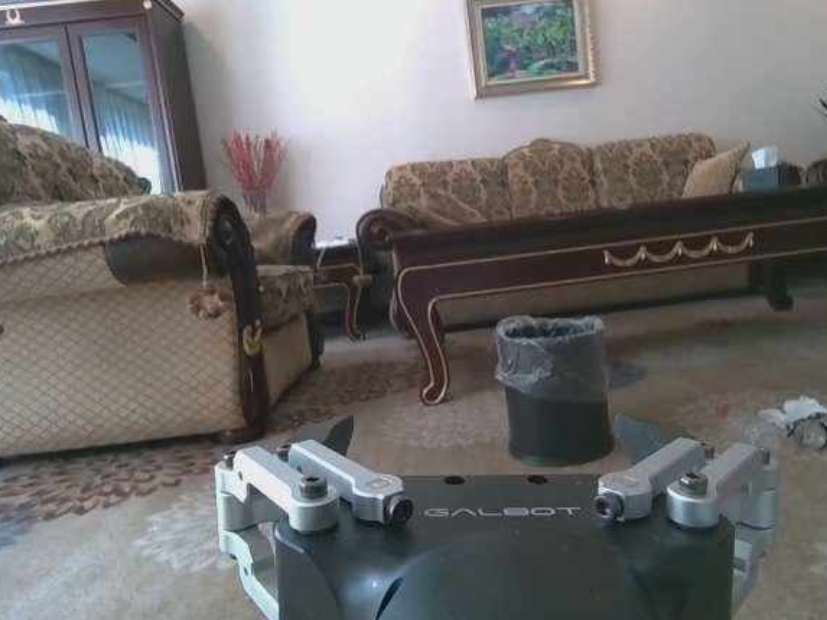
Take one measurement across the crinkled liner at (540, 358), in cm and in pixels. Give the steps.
Real size ≈ 21.7 cm
Endpoints: (498, 358), (605, 360)
Size in the image = sqrt((605 - 498)^2 + (360 - 358)^2) = 107 px
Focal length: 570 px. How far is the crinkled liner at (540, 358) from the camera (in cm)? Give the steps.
Depth = focal length * real size / size in the image = 570 * 21.7 / 107 = 115.6 cm
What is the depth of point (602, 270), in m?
1.639
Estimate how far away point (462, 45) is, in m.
3.637
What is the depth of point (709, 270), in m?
2.746
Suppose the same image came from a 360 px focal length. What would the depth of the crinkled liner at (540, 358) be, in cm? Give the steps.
Depth = focal length * real size / size in the image = 360 * 21.7 / 107 = 73.0 cm
